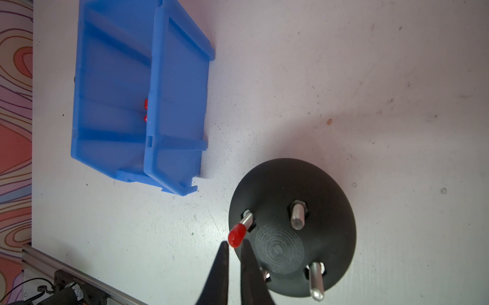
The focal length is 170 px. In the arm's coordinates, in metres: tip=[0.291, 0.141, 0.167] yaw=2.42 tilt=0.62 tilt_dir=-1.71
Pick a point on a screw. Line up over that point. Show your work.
Screw: pixel (298, 221)
Spot straight below the gripper: (256, 224)
Error right in the image ~ 0.031 m
Error up in the image ~ 0.011 m
Image right, in the arm's axes = (cos(yaw), sin(yaw)) = (cos(2.42), sin(2.42)) = (-0.751, 0.661)
Image up, in the arm's axes = (-sin(yaw), cos(yaw)) = (-0.661, -0.751)
Move = error right * image right + error up * image up = 0.031 * (-0.751, 0.661) + 0.011 * (-0.661, -0.751) = (-0.031, 0.012) m
Target = tip + move = (0.291, 0.141) + (-0.031, 0.012) = (0.260, 0.153) m
Length of the move = sqrt((-0.031)**2 + 0.012**2) = 0.033 m
Lined up already (within 0.02 m)? 0.033 >= 0.02, so no
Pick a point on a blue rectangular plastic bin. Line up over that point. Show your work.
Blue rectangular plastic bin: pixel (126, 34)
Spot straight below the gripper: (256, 224)
Error right in the image ~ -0.221 m
Error up in the image ~ 0.228 m
Image right, in the arm's axes = (cos(yaw), sin(yaw)) = (cos(2.42), sin(2.42)) = (-0.751, 0.661)
Image up, in the arm's axes = (-sin(yaw), cos(yaw)) = (-0.661, -0.751)
Move = error right * image right + error up * image up = -0.221 * (-0.751, 0.661) + 0.228 * (-0.661, -0.751) = (0.015, -0.317) m
Target = tip + move = (0.291, 0.141) + (0.015, -0.317) = (0.306, -0.176) m
Length of the move = sqrt(0.015**2 + (-0.317)**2) = 0.317 m
Lined up already (within 0.02 m)? 0.317 >= 0.02, so no
